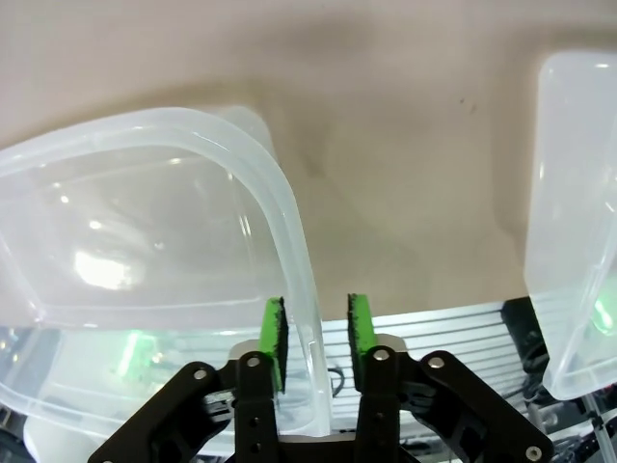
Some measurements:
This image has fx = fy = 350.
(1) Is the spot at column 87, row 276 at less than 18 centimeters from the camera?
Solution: no
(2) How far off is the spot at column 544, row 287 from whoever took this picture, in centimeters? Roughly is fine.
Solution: 23 centimeters
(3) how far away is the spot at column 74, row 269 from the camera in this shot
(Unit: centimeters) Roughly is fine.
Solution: 24 centimeters
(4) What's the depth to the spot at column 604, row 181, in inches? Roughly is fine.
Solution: 7 inches
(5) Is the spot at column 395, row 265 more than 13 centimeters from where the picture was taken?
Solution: yes
